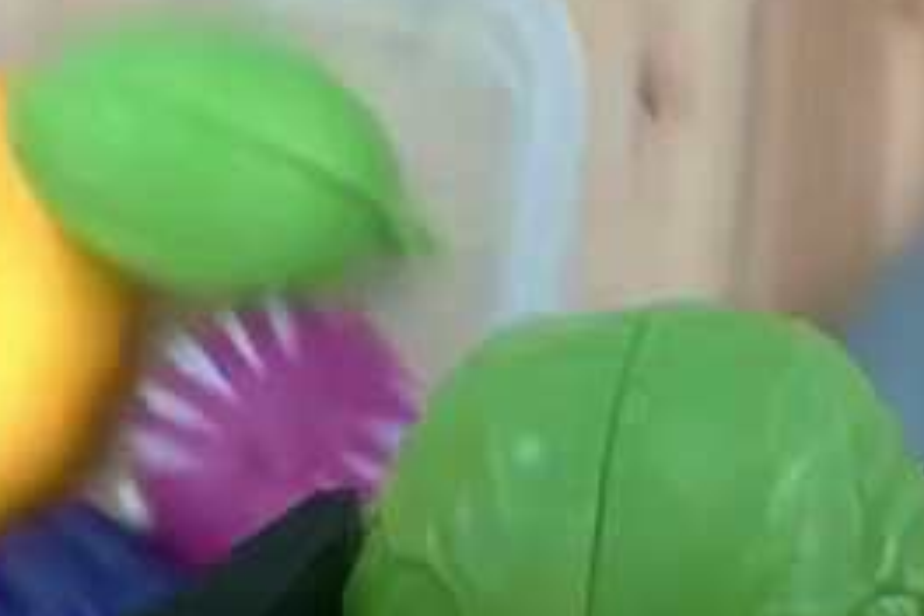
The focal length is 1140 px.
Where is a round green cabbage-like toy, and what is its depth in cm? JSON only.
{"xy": [656, 589], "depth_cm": 7.8}
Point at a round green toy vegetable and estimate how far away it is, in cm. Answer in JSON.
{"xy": [204, 152], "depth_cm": 19.0}
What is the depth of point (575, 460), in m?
0.08
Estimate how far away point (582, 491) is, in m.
0.08
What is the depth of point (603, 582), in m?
0.08
